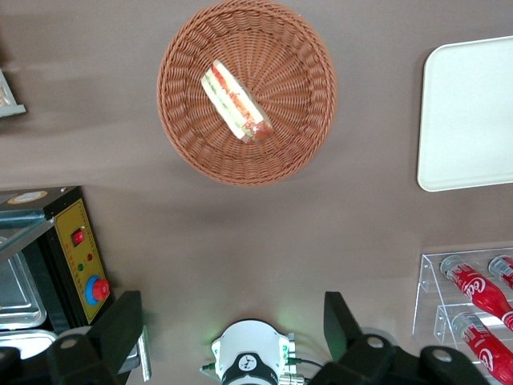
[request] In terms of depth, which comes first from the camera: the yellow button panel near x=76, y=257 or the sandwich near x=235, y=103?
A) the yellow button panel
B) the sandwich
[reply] B
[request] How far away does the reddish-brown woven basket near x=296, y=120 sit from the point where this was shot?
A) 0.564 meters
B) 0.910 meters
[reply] A
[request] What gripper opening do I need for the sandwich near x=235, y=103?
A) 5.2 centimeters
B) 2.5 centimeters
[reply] A
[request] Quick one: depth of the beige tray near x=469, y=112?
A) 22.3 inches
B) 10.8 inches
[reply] A
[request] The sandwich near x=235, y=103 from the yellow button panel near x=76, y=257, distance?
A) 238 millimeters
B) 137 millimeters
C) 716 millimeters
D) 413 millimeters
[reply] D
